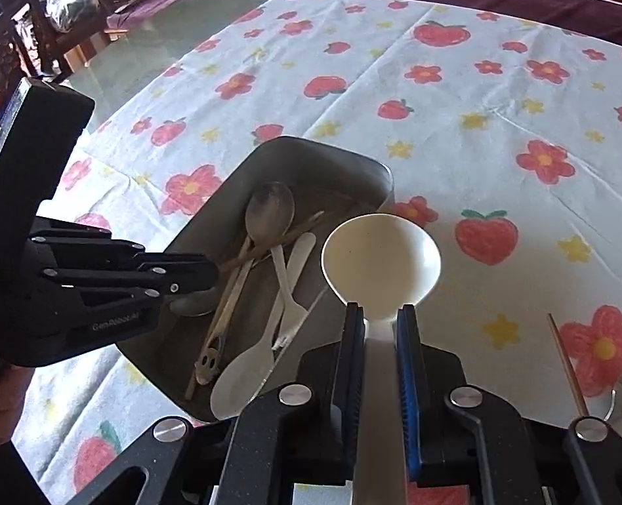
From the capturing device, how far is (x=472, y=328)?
0.251 m

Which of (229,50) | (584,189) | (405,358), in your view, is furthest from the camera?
(229,50)

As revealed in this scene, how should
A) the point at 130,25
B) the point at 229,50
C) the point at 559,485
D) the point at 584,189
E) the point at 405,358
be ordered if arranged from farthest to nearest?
the point at 130,25
the point at 229,50
the point at 584,189
the point at 405,358
the point at 559,485

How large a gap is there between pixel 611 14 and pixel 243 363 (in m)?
1.082

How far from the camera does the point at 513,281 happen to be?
262 millimetres

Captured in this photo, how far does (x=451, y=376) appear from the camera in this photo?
0.089m

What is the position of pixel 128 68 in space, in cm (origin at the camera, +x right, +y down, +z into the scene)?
(-35.3, -32.5, 64.1)

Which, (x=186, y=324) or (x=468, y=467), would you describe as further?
(x=186, y=324)

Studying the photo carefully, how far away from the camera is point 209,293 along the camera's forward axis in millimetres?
306

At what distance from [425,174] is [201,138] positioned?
0.257 m

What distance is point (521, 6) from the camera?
0.722 m

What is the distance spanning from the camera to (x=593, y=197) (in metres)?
0.281

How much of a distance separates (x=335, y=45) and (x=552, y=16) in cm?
58.2

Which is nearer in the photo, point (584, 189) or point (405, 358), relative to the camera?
point (405, 358)

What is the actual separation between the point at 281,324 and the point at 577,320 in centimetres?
20.6

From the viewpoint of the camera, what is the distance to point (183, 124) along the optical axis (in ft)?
1.533

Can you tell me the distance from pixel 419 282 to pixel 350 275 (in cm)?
3.0

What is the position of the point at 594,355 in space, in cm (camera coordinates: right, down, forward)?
(18.3, 7.4, 21.5)

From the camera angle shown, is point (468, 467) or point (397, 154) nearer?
point (468, 467)

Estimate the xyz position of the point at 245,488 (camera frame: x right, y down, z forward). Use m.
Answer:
(-0.012, 0.039, 0.058)

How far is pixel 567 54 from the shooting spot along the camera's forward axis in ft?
1.329

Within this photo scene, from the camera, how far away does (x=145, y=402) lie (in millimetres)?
273

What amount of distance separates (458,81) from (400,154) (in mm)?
140
